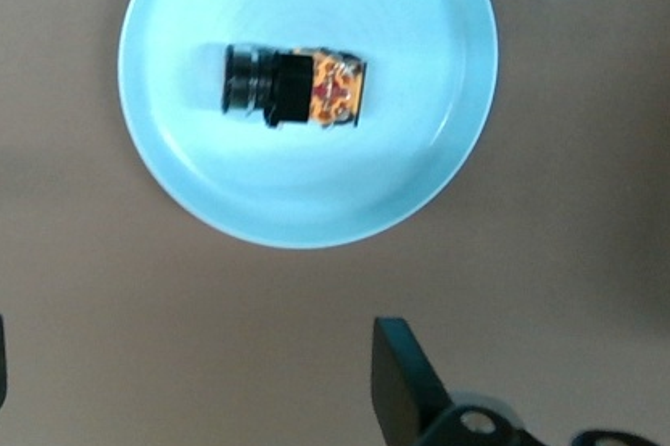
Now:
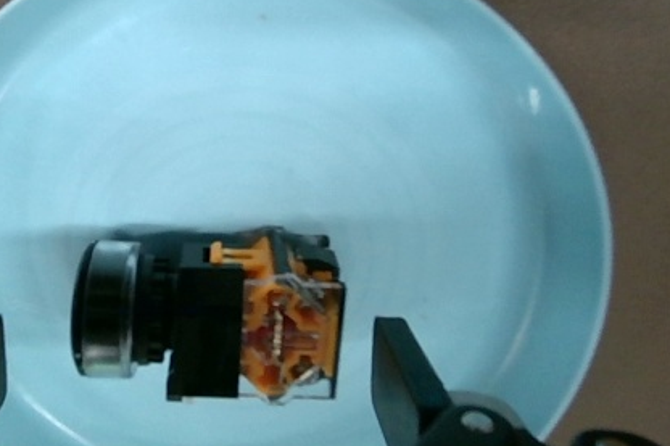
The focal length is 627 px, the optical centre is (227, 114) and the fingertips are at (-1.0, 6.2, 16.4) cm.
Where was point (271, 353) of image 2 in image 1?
[325, 100]
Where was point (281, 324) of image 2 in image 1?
[331, 84]
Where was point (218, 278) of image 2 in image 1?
[300, 59]
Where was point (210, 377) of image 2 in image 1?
[295, 110]
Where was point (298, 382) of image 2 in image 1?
[339, 116]
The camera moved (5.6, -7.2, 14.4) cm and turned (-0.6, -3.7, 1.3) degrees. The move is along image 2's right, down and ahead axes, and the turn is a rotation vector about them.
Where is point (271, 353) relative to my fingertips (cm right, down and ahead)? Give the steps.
Match in image 1: (325, 100)
Lens distortion: small
Without the rotation = (325, 100) rotated by (0.6, 3.7, -1.3) degrees = (367, 91)
Disparity in y = 91 − 353 = -262 px
Pixels from centre = 91 − 114 = -23 px
Depth = (focal length × move down − pixels from centre × move ahead) ÷ disparity = (627 × (-7.2) − (-23) × 14.4) ÷ (-262) = (-4514.4 − (-331.2)) ÷ (-262) = -4183.2 ÷ (-262) = 16.0 cm
Right of the camera = (x − centre x) × depth ÷ focal length = (271 − 227) × 16.0 ÷ 627 = 1.1 cm
Down from the camera = (y − centre y) × depth ÷ focal length = (353 − 114) × 16.0 ÷ 627 = 6.1 cm
Offset = (right, down, depth) − fingertips = (1.1, 6.1, 16.0) − (-1.0, 6.2, 16.4) = (2.1, -0.1, -0.4) cm
If I closed now, would that point be between the fingertips? maybe
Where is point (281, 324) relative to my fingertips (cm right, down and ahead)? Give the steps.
Match in image 1: (331, 84)
Lens distortion: small
Without the rotation = (331, 84) rotated by (0.6, 3.7, -1.3) degrees = (372, 74)
Disparity in y = 74 − 324 = -250 px
Pixels from centre = 74 − 114 = -40 px
Depth = (focal length × move down − pixels from centre × move ahead) ÷ disparity = (627 × (-7.2) − (-40) × 14.4) ÷ (-250) = (-4514.4 − (-576)) ÷ (-250) = -3938.4 ÷ (-250) = 15.8 cm
Right of the camera = (x − centre x) × depth ÷ focal length = (281 − 227) × 15.8 ÷ 627 = 1.4 cm
Down from the camera = (y − centre y) × depth ÷ focal length = (324 − 114) × 15.8 ÷ 627 = 5.3 cm
Offset = (right, down, depth) − fingertips = (1.4, 5.3, 15.8) − (-1.0, 6.2, 16.4) = (2.4, -0.9, -0.6) cm
If I closed now, would that point be between the fingertips? maybe
